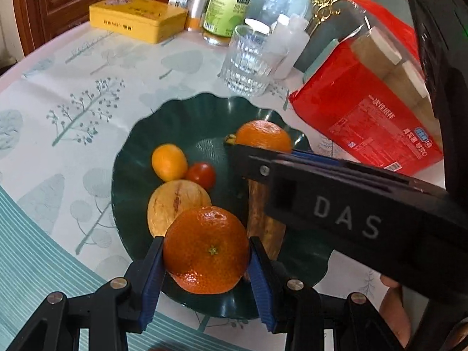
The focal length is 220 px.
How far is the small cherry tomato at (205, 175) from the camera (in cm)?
20.5
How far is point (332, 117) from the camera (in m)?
0.277
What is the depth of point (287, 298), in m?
0.069
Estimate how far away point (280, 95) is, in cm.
33.2
